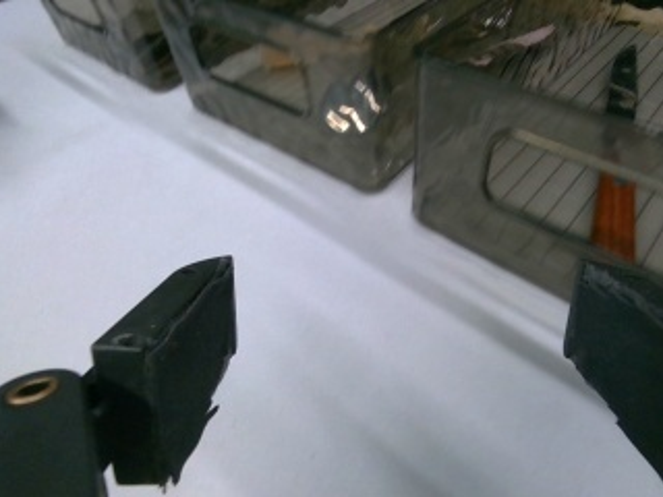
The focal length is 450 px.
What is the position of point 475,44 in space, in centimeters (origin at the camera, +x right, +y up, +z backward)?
(5.9, 8.4, -18.1)

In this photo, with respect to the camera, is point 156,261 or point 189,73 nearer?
point 156,261

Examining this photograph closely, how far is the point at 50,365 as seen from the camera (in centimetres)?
17.6

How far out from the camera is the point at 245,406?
155 mm

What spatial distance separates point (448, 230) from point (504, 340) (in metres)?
0.052

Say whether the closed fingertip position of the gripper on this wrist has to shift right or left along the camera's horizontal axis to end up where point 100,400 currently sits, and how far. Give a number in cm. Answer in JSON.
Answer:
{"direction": "left", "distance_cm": 4.7}

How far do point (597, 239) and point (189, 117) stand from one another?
0.775 ft

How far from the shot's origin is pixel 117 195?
0.789 ft

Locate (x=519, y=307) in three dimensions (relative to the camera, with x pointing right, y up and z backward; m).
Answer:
(0.071, -0.022, -0.167)

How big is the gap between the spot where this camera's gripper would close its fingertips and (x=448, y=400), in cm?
6.1

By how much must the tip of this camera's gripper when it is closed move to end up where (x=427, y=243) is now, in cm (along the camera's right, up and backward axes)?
(2.7, 0.9, -8.1)

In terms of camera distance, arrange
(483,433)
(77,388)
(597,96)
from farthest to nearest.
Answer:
(597,96) > (483,433) > (77,388)

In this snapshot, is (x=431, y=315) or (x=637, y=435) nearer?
(x=637, y=435)

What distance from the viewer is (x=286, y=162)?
241mm

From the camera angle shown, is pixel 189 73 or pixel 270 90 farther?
pixel 270 90

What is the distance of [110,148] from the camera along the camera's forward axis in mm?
272

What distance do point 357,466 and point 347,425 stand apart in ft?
0.043

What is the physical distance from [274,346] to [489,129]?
10.8 centimetres

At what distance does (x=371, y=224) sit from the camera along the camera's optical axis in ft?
0.670

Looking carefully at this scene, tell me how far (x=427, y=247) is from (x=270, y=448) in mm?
100

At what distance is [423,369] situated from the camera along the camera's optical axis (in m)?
0.155

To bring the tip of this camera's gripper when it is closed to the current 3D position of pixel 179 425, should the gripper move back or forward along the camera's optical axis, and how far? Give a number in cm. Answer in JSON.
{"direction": "back", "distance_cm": 4.1}

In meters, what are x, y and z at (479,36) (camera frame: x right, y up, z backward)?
(0.061, 0.087, -0.180)

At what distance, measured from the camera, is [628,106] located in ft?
0.772

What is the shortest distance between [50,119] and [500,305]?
0.988 feet

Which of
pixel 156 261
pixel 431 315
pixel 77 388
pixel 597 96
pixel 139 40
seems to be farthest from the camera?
pixel 139 40

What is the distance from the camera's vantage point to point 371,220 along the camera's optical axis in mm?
206
